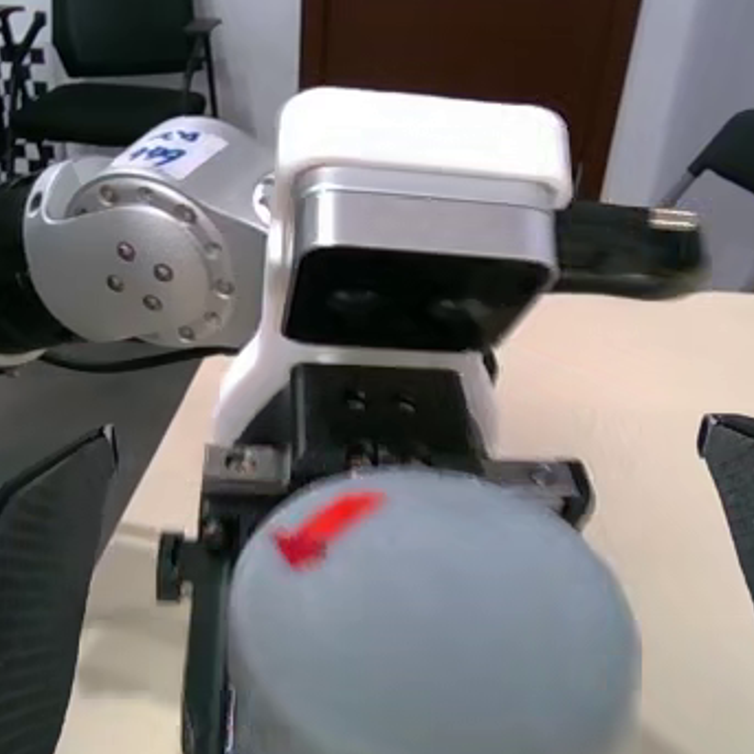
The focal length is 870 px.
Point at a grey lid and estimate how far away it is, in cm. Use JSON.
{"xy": [456, 649], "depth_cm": 8.5}
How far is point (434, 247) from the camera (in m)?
0.126
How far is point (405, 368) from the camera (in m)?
0.169
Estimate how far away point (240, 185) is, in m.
0.237
